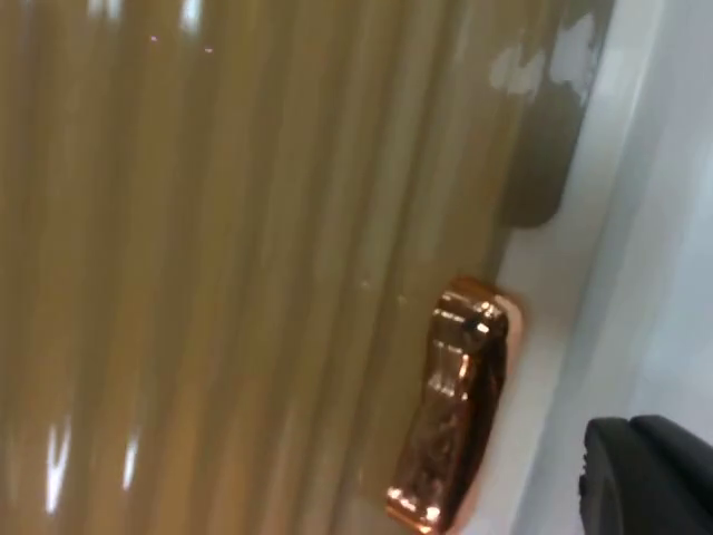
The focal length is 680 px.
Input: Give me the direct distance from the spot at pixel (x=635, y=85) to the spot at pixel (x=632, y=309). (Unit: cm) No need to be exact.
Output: They're about 7 cm apart.
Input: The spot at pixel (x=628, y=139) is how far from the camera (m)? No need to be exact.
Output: Roughly 0.23 m.
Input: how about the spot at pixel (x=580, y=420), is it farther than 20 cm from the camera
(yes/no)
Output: Yes.
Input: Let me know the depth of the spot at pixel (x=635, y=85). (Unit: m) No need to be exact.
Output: Estimated at 0.23 m.
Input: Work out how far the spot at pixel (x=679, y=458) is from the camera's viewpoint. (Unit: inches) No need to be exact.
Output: Its depth is about 4 in.
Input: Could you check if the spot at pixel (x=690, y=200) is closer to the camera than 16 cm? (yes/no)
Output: No.
